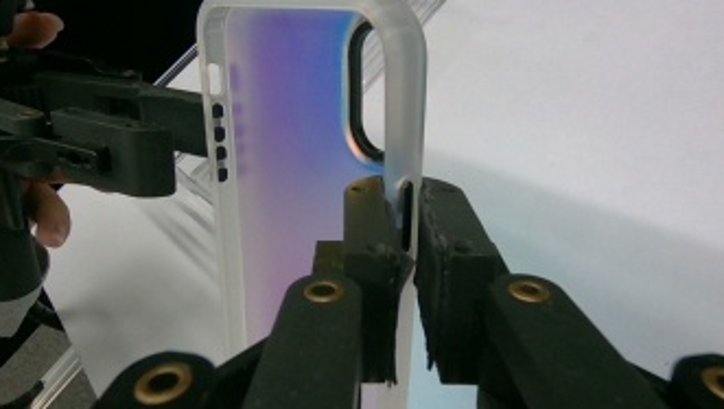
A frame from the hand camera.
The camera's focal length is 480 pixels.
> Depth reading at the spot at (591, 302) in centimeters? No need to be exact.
21 cm
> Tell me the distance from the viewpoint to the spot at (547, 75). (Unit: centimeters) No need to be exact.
29 cm
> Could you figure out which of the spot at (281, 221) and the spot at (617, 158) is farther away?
the spot at (617, 158)
